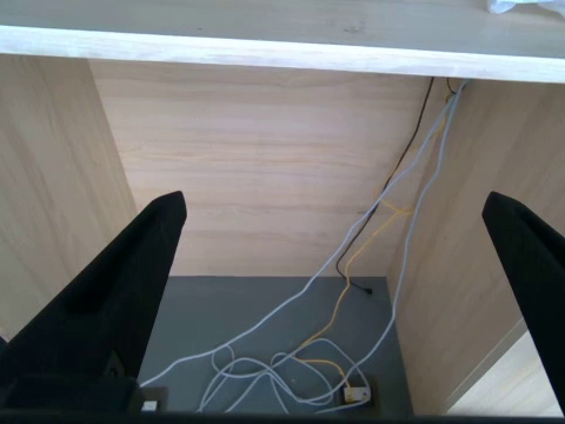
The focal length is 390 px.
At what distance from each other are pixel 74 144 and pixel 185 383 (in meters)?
0.656

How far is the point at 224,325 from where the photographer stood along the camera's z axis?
3.746 ft

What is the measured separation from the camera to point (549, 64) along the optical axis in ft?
0.828

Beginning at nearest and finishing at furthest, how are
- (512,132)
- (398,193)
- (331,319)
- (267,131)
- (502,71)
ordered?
(502,71), (512,132), (267,131), (398,193), (331,319)

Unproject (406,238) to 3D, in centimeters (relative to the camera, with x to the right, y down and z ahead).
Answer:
(34.1, 7.4, 105.5)

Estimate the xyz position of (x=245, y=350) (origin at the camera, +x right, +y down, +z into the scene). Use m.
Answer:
(-0.099, 0.384, 1.097)

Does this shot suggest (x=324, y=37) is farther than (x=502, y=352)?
No

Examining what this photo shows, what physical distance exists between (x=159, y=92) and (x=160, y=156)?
16.0 centimetres

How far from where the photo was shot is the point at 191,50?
0.254 meters

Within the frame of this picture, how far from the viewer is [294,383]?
40.86 inches

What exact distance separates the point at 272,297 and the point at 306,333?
0.153 m

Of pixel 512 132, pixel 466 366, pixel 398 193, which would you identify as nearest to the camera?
pixel 512 132

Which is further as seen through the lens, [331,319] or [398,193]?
[331,319]

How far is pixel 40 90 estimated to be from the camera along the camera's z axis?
64.6 cm

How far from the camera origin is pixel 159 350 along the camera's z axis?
109.8 centimetres

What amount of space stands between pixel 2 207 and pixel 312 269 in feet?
2.721

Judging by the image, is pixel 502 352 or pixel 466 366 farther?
pixel 466 366

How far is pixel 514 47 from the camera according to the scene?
0.264 metres

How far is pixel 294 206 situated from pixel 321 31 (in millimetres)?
776

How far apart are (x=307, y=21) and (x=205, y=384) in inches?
38.67

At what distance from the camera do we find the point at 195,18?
276mm

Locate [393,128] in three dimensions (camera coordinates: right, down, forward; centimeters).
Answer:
(24.9, -18.3, 86.7)

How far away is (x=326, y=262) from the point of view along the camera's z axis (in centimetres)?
119.4
